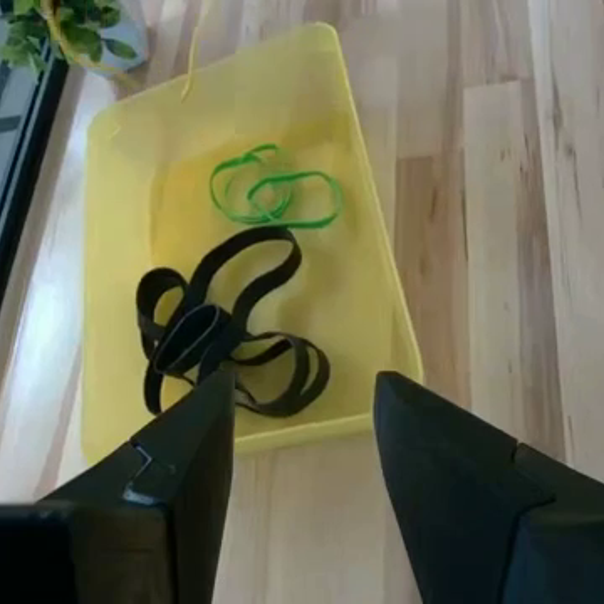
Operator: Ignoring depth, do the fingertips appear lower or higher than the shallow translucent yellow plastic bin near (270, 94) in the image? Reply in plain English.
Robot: The fingertips are lower in the image.
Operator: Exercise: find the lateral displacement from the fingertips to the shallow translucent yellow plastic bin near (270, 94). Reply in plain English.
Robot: The horizontal offset in the image from the tool tip to the shallow translucent yellow plastic bin near (270, 94) is 0.8 cm to the left.
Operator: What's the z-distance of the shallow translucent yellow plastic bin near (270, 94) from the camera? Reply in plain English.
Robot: The depth of the shallow translucent yellow plastic bin near (270, 94) is 39.0 cm.
